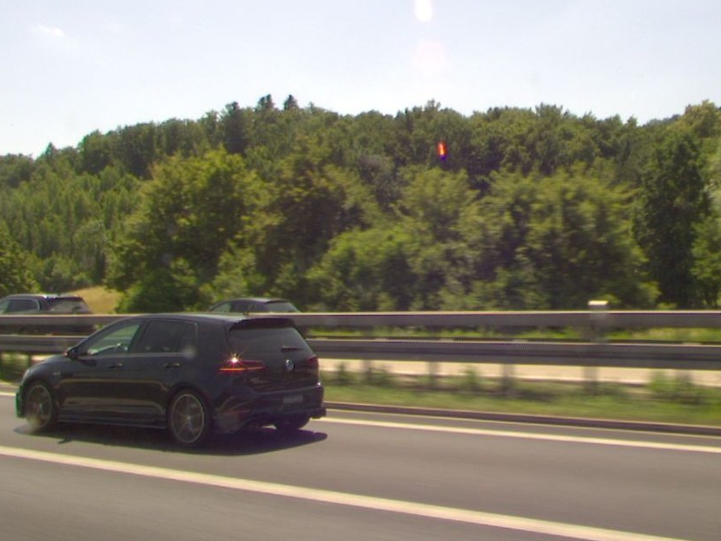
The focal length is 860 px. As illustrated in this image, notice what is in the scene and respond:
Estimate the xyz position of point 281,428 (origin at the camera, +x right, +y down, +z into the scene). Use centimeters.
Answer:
(-78, 153, 870)

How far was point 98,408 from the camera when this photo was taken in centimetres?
1035

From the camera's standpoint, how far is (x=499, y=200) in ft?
107

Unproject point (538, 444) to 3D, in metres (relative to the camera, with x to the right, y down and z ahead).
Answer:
(2.00, 1.87, 9.40)

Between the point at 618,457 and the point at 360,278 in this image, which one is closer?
the point at 618,457

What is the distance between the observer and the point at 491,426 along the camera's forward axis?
1067 centimetres

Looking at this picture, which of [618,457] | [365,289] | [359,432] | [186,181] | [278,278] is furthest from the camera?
[186,181]

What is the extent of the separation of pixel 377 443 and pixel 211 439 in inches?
77.9

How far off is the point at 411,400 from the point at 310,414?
432cm

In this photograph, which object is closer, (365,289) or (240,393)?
(240,393)

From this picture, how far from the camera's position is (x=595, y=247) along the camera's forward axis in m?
32.1

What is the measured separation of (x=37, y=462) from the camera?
8732 millimetres

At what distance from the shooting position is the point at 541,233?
3123 cm

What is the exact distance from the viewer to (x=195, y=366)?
31.2 ft

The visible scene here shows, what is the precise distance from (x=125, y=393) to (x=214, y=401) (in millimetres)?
1283

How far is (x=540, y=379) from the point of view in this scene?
1432 cm

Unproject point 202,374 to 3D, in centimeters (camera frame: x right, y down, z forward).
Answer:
(-167, 108, 939)

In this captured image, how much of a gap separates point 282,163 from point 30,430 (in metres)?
31.5

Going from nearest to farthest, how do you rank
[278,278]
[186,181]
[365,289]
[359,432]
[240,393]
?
1. [240,393]
2. [359,432]
3. [365,289]
4. [278,278]
5. [186,181]

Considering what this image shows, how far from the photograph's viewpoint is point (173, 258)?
161 ft

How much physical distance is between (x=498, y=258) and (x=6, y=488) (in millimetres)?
27422

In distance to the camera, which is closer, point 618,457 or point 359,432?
point 618,457

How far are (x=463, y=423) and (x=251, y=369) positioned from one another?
3.40m
